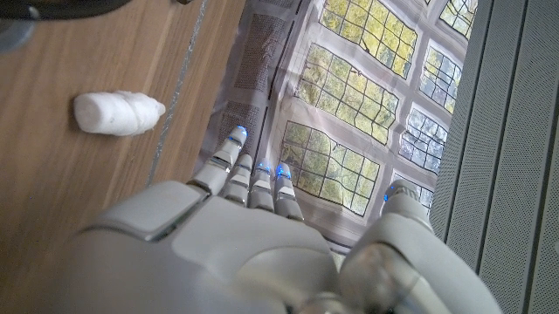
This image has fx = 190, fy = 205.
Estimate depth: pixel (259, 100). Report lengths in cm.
54.1 centimetres
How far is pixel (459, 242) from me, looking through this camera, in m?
1.226 metres
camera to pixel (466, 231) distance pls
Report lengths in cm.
121.0 centimetres
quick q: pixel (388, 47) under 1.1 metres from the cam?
Yes
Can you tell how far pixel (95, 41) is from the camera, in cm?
14.1 centimetres
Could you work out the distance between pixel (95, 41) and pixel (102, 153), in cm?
9.0 centimetres
